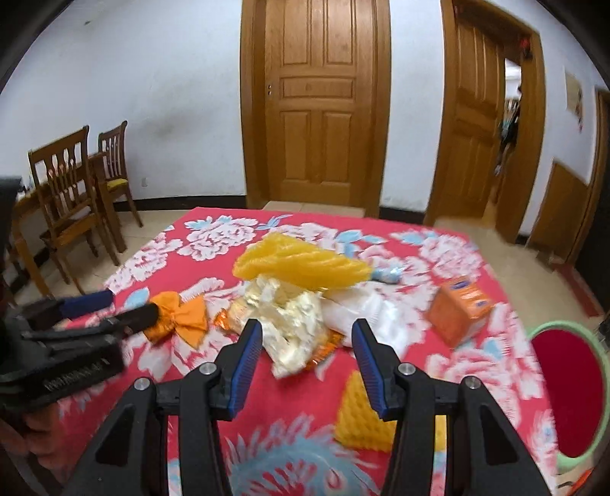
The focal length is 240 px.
From the camera, how far is the spot at (165, 177)? No need to be exact.
Depth: 166 centimetres.
distance from camera to the spot at (467, 140)? No need to be exact.
Somewhere near 133 centimetres.
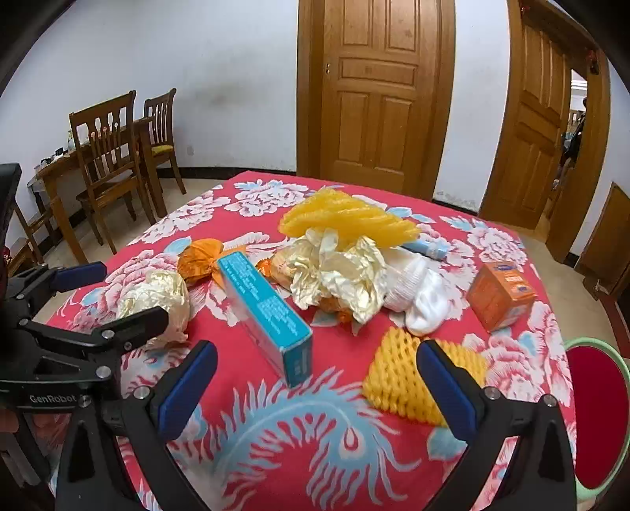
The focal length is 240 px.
From the camera, how far is the spot at (404, 204)? No need to be exact.
Depth: 35 centimetres.
distance from camera to the spot at (291, 272)? No need to be exact.
Somewhere near 19 centimetres.
